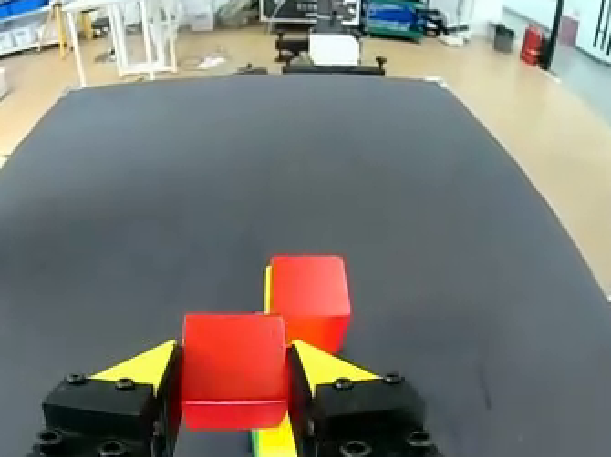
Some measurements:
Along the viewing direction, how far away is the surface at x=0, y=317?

roughly 23.6 centimeters

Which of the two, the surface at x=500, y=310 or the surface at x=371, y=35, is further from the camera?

the surface at x=371, y=35

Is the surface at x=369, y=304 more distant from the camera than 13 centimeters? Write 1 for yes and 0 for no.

1

